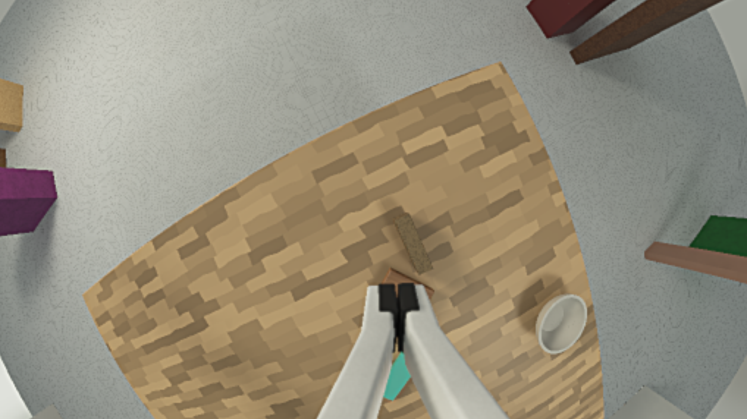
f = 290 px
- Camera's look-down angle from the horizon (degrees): 88
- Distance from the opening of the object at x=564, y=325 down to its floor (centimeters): 3.0
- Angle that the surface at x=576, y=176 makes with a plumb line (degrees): 90
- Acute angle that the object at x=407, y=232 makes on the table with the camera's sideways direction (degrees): 65
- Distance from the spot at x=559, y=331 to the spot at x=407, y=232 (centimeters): 27.9
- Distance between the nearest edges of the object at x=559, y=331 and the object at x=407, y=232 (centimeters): 16.5
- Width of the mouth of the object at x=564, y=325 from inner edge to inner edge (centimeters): 7.8
